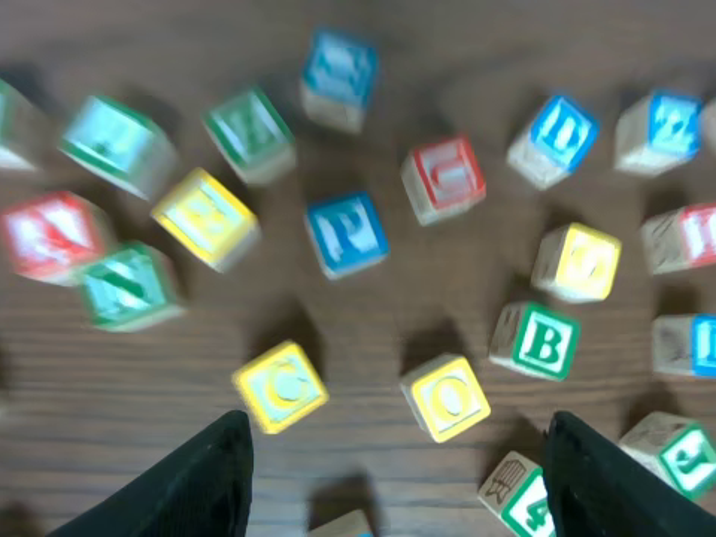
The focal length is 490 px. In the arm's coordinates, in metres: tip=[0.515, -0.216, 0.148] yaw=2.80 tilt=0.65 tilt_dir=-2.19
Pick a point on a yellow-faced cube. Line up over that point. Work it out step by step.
Yellow-faced cube: pixel (279, 385)
Going straight down, the gripper lands at: (329, 383)
Offset right in the picture: about -0.024 m
Offset up in the picture: about 0.002 m
Picture right, in the arm's axes = (cos(yaw), sin(yaw)) = (cos(2.80), sin(2.80)) = (-0.942, 0.335)
Picture up, in the arm's axes = (-sin(yaw), cos(yaw)) = (-0.335, -0.942)
Move = offset right * picture right + offset up * picture up = -0.024 * (-0.942, 0.335) + 0.002 * (-0.335, -0.942) = (0.022, -0.010) m
Goal = tip + move = (0.515, -0.216) + (0.022, -0.010) = (0.537, -0.226) m
Length of the move = sqrt(0.022^2 + (-0.010)^2) = 0.024 m
Already lined up (within 0.02 m)? 0.024 >= 0.02, so no
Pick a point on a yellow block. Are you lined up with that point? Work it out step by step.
Yellow block: pixel (445, 390)
Going straight down, the gripper lands at: (329, 383)
Offset right in the picture: about 0.050 m
Offset up in the picture: about 0.000 m
Picture right, in the arm's axes = (cos(yaw), sin(yaw)) = (cos(2.80), sin(2.80)) = (-0.942, 0.335)
Picture up, in the arm's axes = (-sin(yaw), cos(yaw)) = (-0.335, -0.942)
Move = offset right * picture right + offset up * picture up = 0.050 * (-0.942, 0.335) + 0.000 * (-0.335, -0.942) = (-0.047, 0.017) m
Goal = tip + move = (0.515, -0.216) + (-0.047, 0.017) = (0.468, -0.199) m
Length of the move = sqrt((-0.047)^2 + 0.017^2) = 0.050 m
Lined up (within 0.02 m)? 0.050 >= 0.02, so no
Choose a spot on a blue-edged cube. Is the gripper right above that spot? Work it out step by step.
Blue-edged cube: pixel (349, 240)
Going straight down, the gripper lands at: (329, 383)
Offset right in the picture: about 0.005 m
Offset up in the picture: about 0.067 m
Picture right, in the arm's axes = (cos(yaw), sin(yaw)) = (cos(2.80), sin(2.80)) = (-0.942, 0.335)
Picture up, in the arm's axes = (-sin(yaw), cos(yaw)) = (-0.335, -0.942)
Move = offset right * picture right + offset up * picture up = 0.005 * (-0.942, 0.335) + 0.067 * (-0.335, -0.942) = (-0.027, -0.061) m
Goal = tip + move = (0.515, -0.216) + (-0.027, -0.061) = (0.488, -0.277) m
Length of the move = sqrt((-0.027)^2 + (-0.061)^2) = 0.067 m
Lined up (within 0.02 m)? 0.067 >= 0.02, so no
